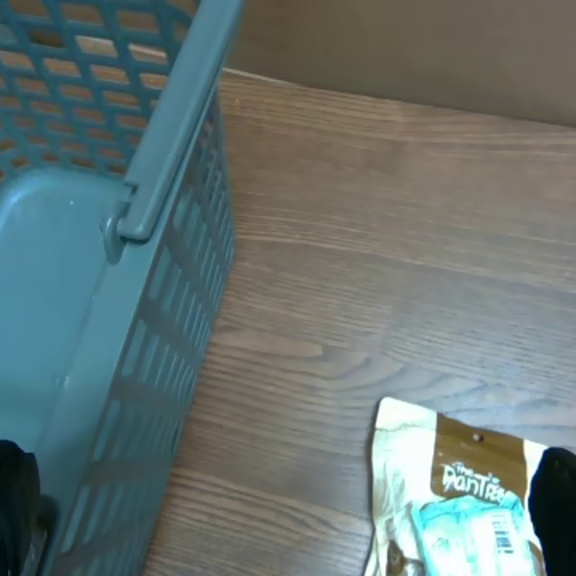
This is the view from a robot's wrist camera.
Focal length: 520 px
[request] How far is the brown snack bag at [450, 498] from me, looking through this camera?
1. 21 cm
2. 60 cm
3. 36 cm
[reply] 3
